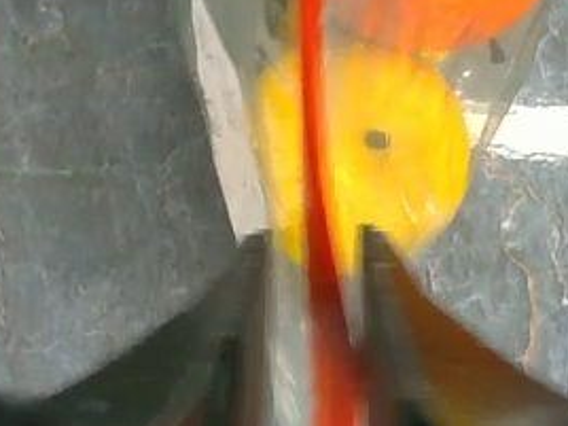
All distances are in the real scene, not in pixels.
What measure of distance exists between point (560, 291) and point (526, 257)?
0.020 metres

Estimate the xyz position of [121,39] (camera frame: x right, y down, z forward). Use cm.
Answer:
(-7.3, -7.9, 37.6)

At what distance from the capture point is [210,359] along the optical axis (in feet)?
0.308

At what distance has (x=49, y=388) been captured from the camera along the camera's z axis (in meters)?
0.364

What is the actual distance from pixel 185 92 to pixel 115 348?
0.115 metres

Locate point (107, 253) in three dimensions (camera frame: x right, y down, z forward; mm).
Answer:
(-77, 17, 368)

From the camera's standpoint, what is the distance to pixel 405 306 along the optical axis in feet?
0.370

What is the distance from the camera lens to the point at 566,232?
352mm

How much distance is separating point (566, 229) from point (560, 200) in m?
0.013

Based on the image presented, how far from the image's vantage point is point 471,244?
1.163 feet

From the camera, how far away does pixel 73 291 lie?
1.205 ft

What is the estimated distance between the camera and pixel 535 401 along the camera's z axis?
0.082 metres

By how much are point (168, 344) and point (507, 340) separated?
278 millimetres

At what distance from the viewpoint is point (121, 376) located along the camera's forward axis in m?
0.088

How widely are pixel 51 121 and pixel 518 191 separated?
0.683 ft

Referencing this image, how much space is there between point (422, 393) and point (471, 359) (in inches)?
0.48

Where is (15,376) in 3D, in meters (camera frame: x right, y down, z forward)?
(-0.114, 0.069, 0.366)

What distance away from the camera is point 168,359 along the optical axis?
0.306ft
